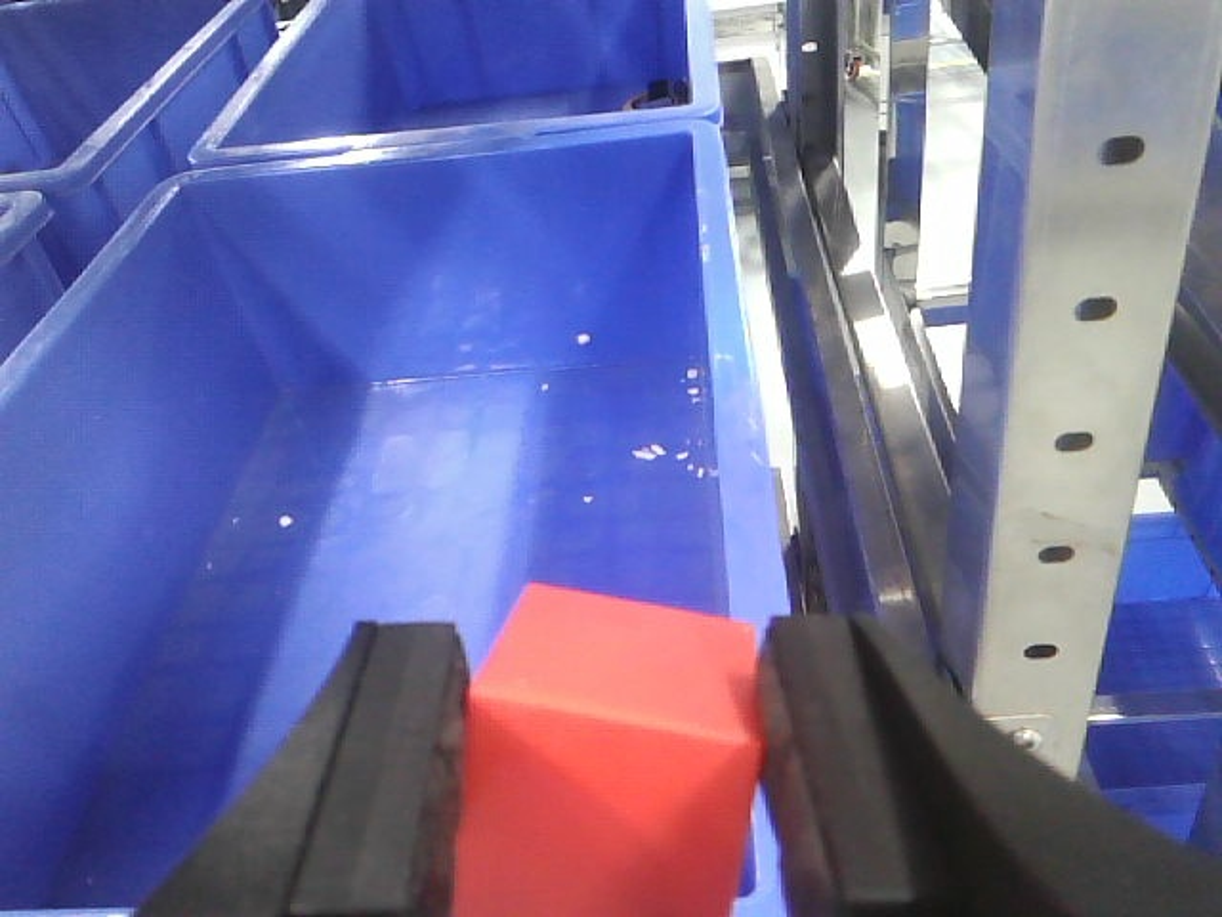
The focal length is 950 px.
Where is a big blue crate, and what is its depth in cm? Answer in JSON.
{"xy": [363, 75], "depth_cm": 88.5}
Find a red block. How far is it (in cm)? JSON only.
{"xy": [613, 734], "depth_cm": 10.2}
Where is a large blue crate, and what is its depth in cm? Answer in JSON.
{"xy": [392, 386], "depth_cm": 68.0}
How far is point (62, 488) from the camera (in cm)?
45.3
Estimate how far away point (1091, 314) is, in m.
0.30
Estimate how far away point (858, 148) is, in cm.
91.6
